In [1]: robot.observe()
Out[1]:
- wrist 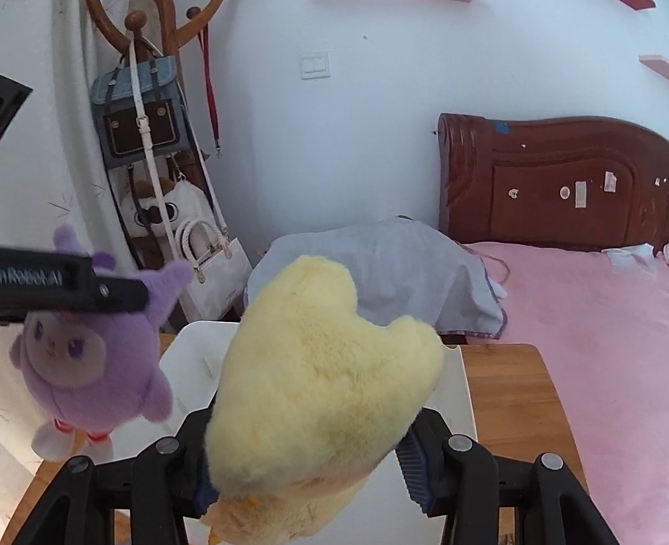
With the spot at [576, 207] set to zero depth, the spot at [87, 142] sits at -14.4 inches.
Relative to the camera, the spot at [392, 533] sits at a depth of 8.0 inches.
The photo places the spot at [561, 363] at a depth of 19.3 inches.
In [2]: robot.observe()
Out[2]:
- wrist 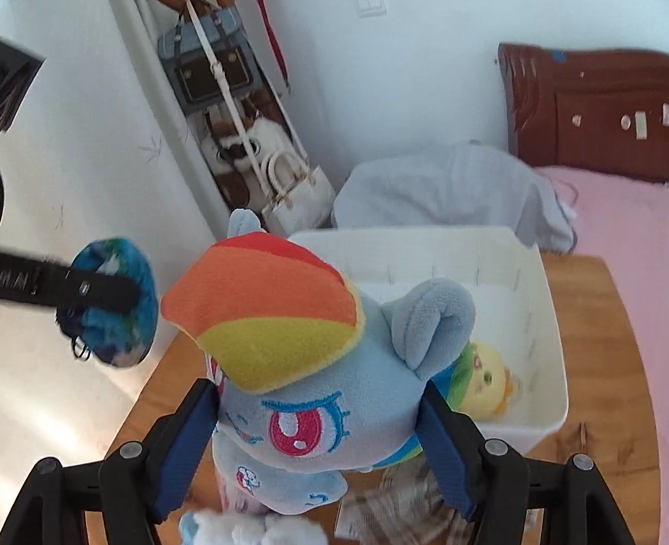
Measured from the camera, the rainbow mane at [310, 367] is 3.5 inches away.
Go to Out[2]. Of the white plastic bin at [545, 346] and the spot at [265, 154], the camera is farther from the spot at [265, 154].
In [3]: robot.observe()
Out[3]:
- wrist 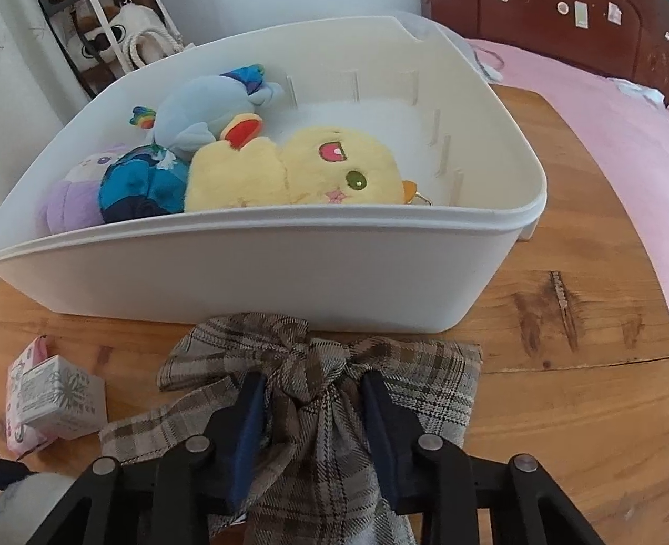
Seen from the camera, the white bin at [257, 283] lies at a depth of 4.3 inches.
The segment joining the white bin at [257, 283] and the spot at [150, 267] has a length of 1.6 inches.
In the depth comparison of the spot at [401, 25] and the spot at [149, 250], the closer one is the spot at [149, 250].
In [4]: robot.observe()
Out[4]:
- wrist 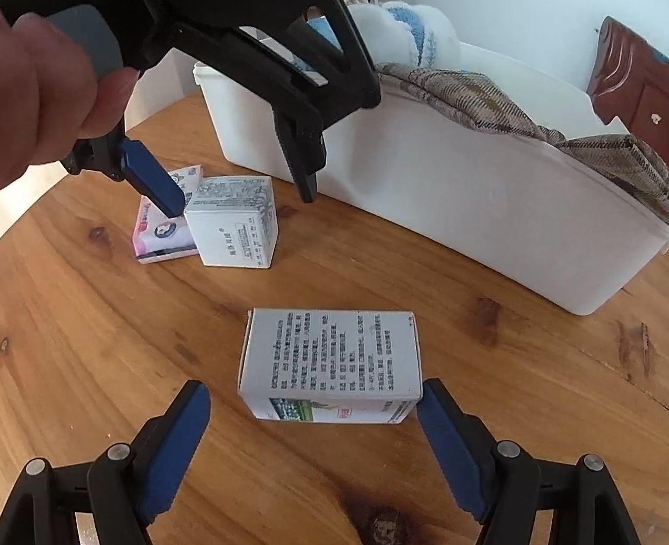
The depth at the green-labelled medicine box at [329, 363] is 4.0 inches.
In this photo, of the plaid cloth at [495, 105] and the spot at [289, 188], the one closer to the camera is the plaid cloth at [495, 105].
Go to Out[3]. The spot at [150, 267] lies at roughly 4.0 inches from the camera.
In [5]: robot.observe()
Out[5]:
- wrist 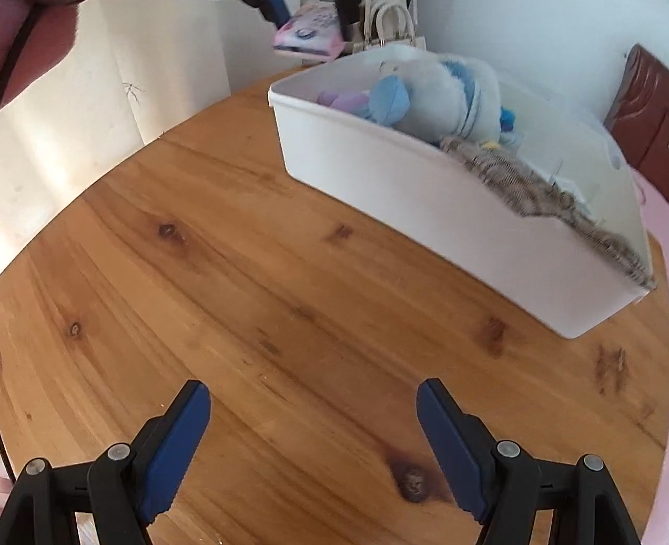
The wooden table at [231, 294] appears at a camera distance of 8.2 inches.
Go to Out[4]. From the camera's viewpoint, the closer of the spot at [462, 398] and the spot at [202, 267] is the spot at [462, 398].
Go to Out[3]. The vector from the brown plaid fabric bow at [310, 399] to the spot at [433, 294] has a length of 2.2 inches.
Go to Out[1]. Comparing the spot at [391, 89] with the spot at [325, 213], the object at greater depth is the spot at [325, 213].
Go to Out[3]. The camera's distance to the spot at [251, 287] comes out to 4.4 inches.
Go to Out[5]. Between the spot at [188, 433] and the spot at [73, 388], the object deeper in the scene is the spot at [73, 388].
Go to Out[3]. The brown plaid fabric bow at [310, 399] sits 4.3 inches from the camera.
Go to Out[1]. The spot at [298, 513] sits 3.2 inches from the camera.
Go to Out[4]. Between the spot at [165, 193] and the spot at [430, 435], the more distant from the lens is the spot at [165, 193].
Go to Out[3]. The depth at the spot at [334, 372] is 4.4 inches.
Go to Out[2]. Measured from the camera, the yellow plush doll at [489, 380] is 9.4 inches away.
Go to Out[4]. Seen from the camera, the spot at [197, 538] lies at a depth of 3.4 inches.
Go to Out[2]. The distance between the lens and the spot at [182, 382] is 15.0 inches.
